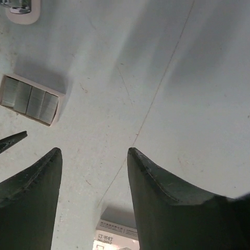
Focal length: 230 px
- Left or right of the gripper: the small pale tray at (60, 106)?
- left
- gripper pushed 5 inches where it points... still short of the small pale tray at (60, 106)? Reply YES or NO.
- NO
